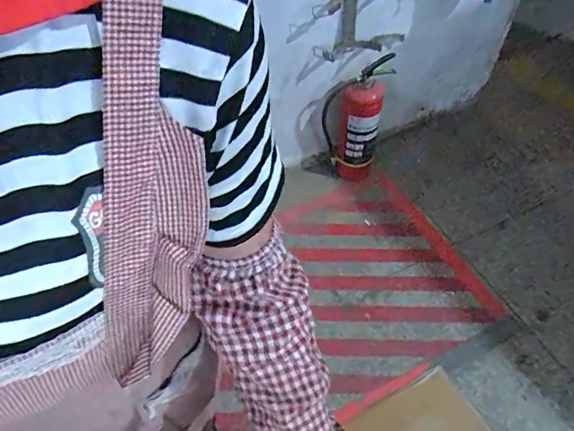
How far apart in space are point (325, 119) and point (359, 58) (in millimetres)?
252

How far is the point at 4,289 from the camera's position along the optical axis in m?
0.23

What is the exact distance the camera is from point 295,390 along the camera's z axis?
0.42 metres

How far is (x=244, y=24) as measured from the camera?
237 millimetres

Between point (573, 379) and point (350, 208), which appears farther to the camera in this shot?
point (350, 208)

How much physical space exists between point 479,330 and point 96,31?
1.43 m

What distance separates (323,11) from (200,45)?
119.5cm

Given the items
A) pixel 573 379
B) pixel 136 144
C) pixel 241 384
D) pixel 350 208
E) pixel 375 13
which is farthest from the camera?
pixel 350 208

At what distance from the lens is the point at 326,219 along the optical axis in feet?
5.82

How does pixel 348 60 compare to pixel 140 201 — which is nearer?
pixel 140 201

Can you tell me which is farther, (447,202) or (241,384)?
(447,202)

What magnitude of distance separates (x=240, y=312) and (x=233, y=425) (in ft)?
3.19

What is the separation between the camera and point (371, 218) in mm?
1720

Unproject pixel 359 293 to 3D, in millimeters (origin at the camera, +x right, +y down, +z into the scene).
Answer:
(241, 256, 1508)

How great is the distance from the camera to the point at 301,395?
1.382 ft

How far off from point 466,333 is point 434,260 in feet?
0.90

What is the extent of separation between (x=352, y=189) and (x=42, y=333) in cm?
159.9

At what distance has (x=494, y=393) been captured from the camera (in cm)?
127.6

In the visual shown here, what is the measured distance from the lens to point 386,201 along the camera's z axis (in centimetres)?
173.0

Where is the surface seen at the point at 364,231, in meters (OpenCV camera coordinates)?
(0.294, 0.060, 1.732)

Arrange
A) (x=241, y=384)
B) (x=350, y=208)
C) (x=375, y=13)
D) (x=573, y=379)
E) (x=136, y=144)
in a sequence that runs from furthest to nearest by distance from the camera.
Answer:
1. (x=350, y=208)
2. (x=375, y=13)
3. (x=573, y=379)
4. (x=241, y=384)
5. (x=136, y=144)

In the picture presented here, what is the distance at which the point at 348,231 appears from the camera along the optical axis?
1742 millimetres

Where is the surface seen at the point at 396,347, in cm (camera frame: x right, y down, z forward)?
(32.9, 39.9, 137.7)
